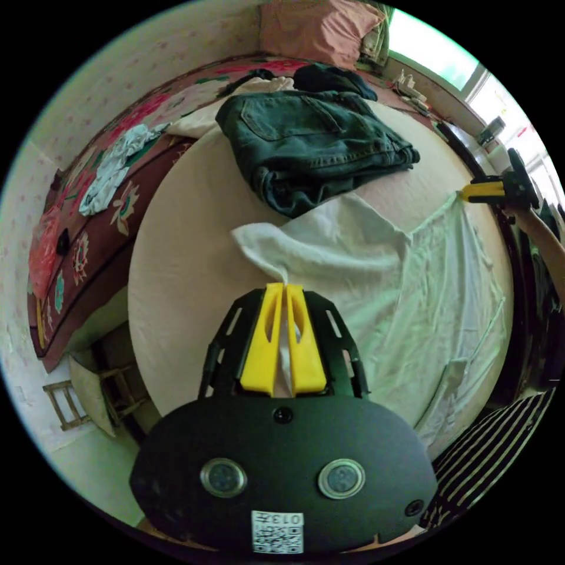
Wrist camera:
Input: Find the distance between the surface at (388, 199) and the camera.
Output: 18.2 centimetres
Input: At what distance from the camera does the surface at (269, 218) appear?
Output: 17.7 centimetres
Input: Let me know the depth of the surface at (313, 139).
Output: 15.0 centimetres
